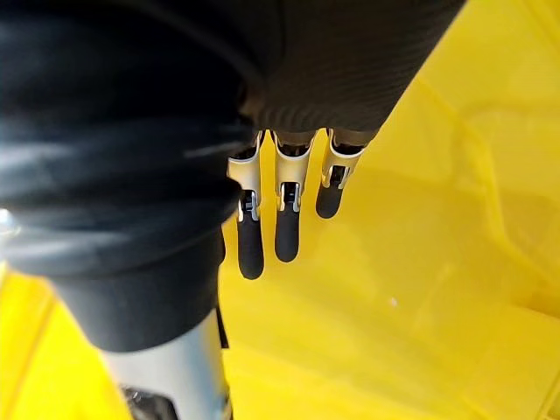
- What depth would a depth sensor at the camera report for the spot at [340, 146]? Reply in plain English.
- Seen from the camera, the spot at [340, 146] lies at a depth of 112mm.
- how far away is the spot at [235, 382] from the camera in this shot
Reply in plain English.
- The spot at [235, 382] lies at roughly 178mm from the camera.
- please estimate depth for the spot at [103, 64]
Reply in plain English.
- The spot at [103, 64] is at a depth of 37mm.
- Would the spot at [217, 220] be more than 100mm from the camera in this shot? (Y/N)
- N
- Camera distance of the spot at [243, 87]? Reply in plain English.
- From the viewpoint of this photo, the spot at [243, 87] is 53mm away.
